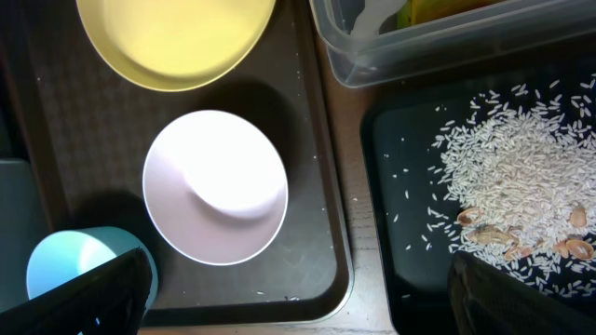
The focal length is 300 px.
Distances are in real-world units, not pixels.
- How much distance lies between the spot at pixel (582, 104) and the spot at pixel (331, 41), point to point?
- Approximately 197 millimetres.
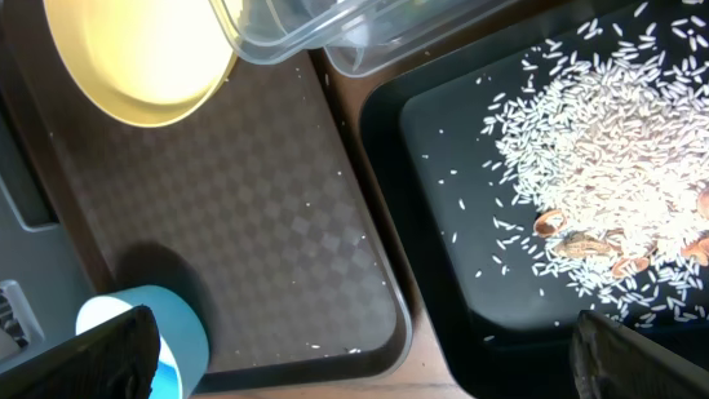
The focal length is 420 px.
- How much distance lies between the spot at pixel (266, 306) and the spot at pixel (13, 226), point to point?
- Approximately 250 millimetres.
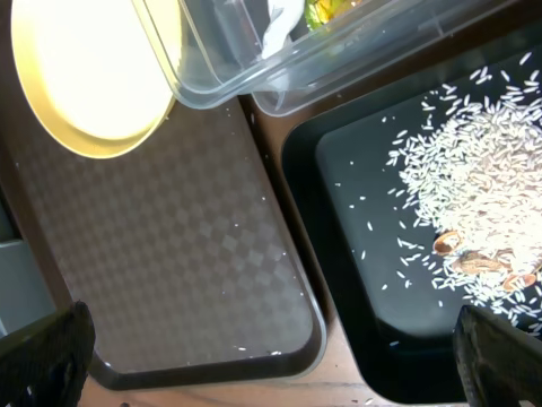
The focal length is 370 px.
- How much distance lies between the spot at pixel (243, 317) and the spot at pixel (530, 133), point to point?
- Approximately 239 millimetres.
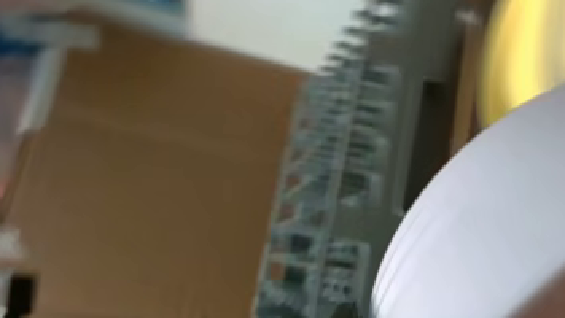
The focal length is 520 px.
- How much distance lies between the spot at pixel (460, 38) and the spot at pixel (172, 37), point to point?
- Approximately 815 millimetres.
